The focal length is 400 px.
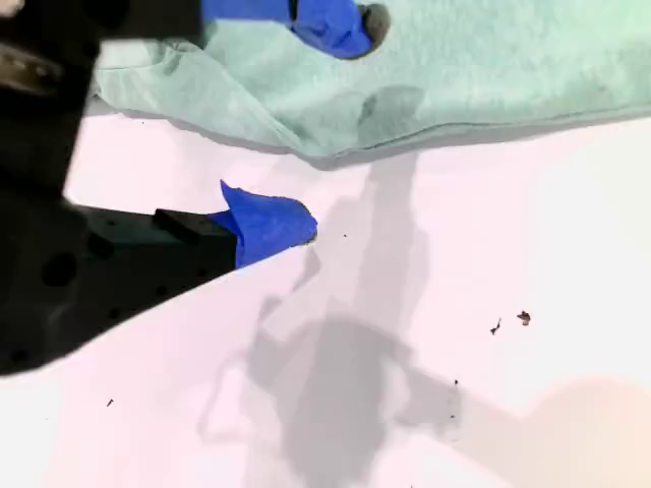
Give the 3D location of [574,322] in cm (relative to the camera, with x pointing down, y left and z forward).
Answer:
(1.3, -4.4, 7.1)

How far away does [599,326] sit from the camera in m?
0.069

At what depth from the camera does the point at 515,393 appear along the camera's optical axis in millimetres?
74

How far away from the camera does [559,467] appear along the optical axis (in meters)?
0.068

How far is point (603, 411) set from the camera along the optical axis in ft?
0.217

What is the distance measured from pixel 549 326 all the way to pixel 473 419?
0.075 feet

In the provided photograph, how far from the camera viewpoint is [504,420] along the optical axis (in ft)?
0.243

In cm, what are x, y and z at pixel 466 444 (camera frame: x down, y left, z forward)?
(3.8, -2.7, 7.7)

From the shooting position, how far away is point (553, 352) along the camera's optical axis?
7.2 cm

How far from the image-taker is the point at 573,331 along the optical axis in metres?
0.071

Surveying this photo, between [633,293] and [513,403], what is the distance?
28mm

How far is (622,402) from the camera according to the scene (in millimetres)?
65
